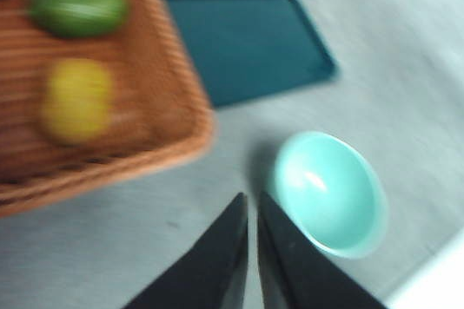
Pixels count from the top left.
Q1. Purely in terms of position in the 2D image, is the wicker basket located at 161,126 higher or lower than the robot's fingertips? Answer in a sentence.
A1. In the 2D image, the wicker basket located at 161,126 appears higher than the robot's fingertips.

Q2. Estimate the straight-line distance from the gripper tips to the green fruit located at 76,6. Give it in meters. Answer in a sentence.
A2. The green fruit located at 76,6 is located 0.290 meters from the end effector's fingertips.

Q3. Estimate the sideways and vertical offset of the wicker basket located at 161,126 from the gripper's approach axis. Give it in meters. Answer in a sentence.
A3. The in-plane displacement from the gripper axis to the wicker basket located at 161,126 amounts to 0.085 meters to the left and 0.070 meters down.

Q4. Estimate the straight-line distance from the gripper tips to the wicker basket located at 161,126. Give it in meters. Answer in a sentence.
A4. The wicker basket located at 161,126 is located 0.252 meters from the end effector's fingertips.

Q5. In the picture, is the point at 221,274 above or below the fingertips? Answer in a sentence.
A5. The point at 221,274 appears below the fingertips in the picture.

